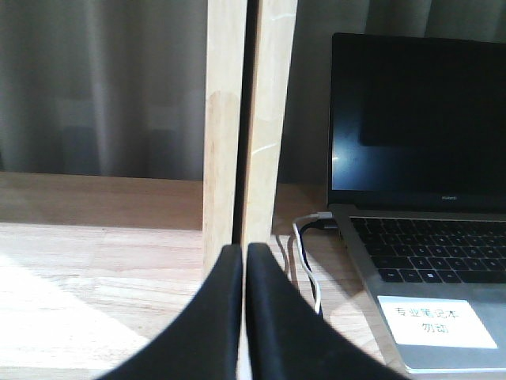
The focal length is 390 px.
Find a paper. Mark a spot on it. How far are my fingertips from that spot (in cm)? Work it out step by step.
Where the fingertips would meet: pixel (245, 270), depth ≈ 12.0 cm
Paper: pixel (419, 321), depth ≈ 32.1 cm
Ahead = object depth − fingertip depth = 32.1 − 12.0 = 20.1 cm
Right of the fingertips ≈ 14.1 cm
Down from the fingertips ≈ 9.0 cm
Distance = √(ahead² + right² + down²) = √(20.1² + 14.1² + 9.0²) = 26.1 cm
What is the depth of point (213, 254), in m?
0.226
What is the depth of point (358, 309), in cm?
33.5
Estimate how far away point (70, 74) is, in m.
0.559
